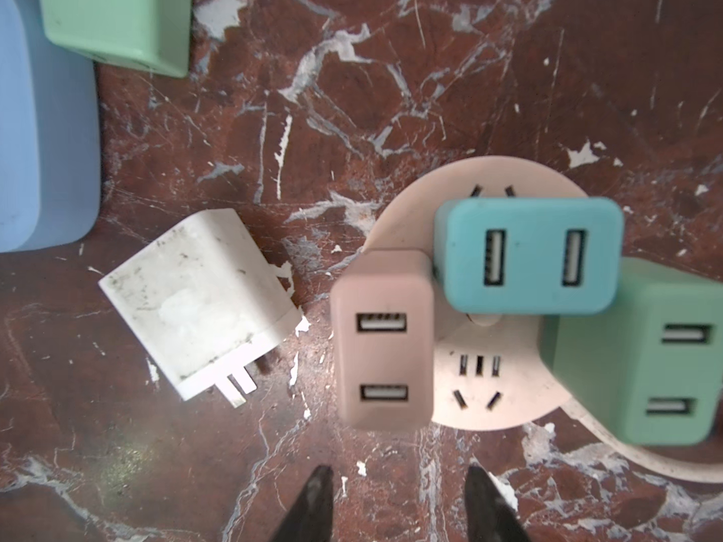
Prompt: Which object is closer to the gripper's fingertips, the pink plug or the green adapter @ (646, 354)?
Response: pink plug

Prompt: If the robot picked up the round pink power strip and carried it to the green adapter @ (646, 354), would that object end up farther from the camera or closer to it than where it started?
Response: closer

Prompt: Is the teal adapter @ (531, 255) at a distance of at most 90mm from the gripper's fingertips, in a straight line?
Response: yes

